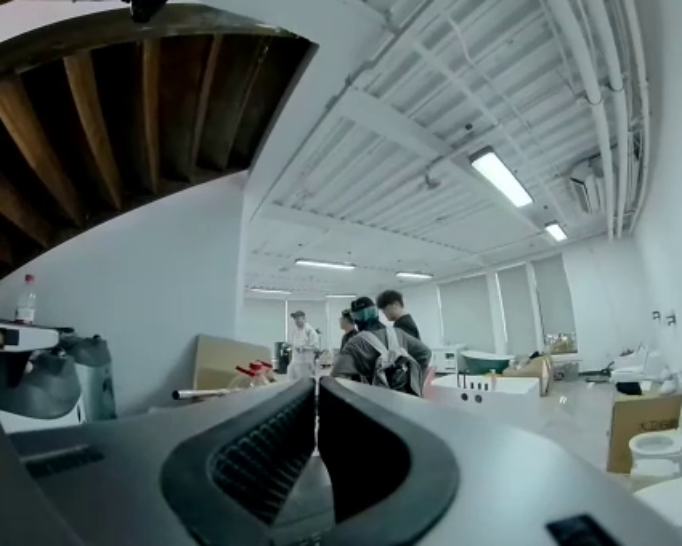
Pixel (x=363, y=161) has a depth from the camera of 2.03 meters.
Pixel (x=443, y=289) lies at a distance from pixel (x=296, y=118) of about 5.01 meters.
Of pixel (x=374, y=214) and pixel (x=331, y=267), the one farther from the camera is pixel (x=331, y=267).
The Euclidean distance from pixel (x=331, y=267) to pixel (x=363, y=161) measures 2.54 meters.
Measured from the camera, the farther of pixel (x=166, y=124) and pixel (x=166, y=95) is pixel (x=166, y=124).
